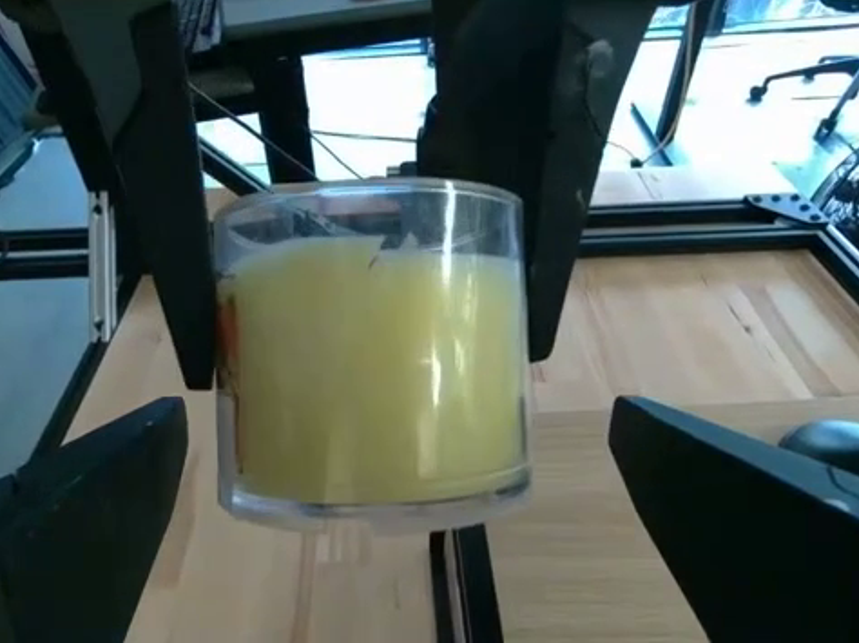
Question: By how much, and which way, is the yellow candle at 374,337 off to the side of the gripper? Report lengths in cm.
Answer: left 0.8

